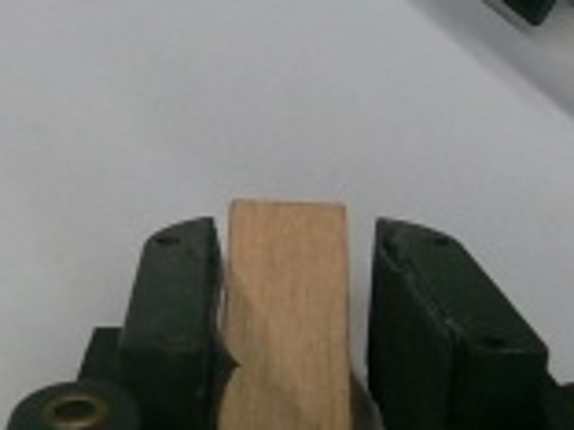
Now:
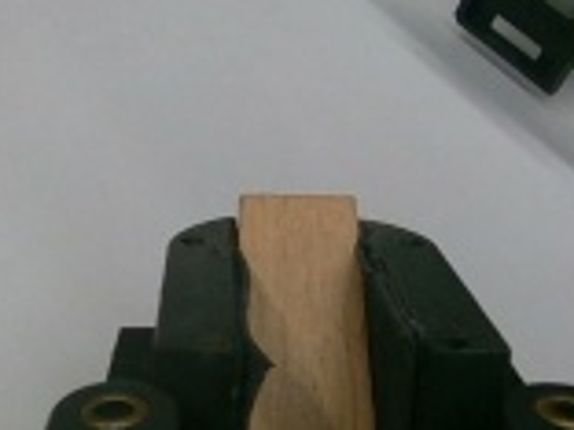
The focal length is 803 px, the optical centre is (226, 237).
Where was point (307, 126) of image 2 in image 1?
[267, 62]
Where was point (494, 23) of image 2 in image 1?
out of view
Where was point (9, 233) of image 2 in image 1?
out of view
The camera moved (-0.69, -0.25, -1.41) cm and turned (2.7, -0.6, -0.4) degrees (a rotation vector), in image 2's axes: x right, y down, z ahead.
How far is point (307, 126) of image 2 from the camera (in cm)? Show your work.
In image 1: (267, 62)
Lens distortion: small
With the camera's turn undone = (267, 62) rotated by (-2.7, 0.6, 0.4) degrees = (276, 101)
Parallax in x = 276 - 307 = -31 px
Pixels from centre = 276 - 226 = 50 px
Depth = (focal length * move right - pixels from centre * move ahead) / parallax = (803 * (-0.69) - 50 * (-1.41)) / (-31) = (-554.07 - (-70.5)) / (-31) = -483.57 / (-31) = 15.6 cm
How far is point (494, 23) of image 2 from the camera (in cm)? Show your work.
In image 1: out of view, so can't triangulate
Depth by eye ≈ 16.6 cm
